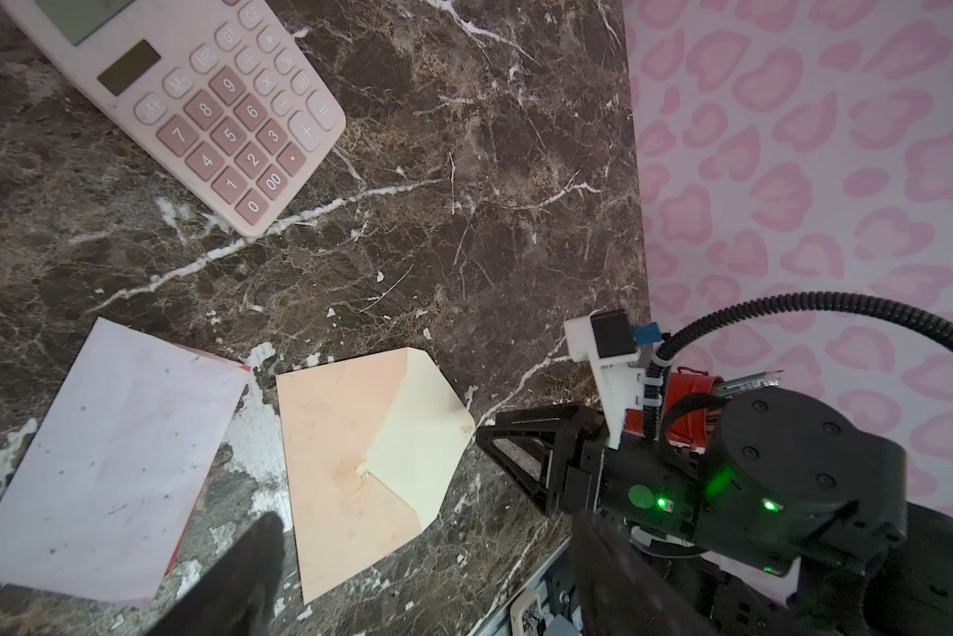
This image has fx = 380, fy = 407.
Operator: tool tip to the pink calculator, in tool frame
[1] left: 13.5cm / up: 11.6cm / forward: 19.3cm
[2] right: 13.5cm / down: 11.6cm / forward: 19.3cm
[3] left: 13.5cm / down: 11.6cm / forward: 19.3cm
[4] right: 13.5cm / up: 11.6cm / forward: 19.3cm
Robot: [1]
